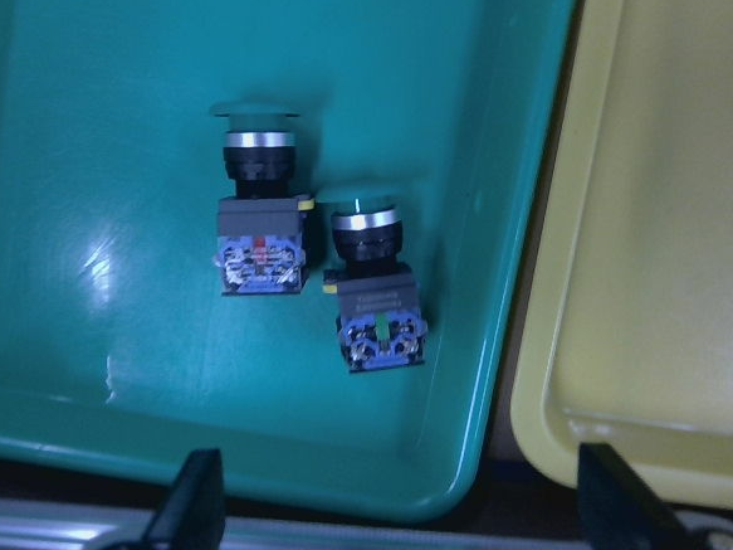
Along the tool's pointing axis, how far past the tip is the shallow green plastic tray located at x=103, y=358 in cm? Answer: 12.3
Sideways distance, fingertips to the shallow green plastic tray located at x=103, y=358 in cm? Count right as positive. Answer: -13.4
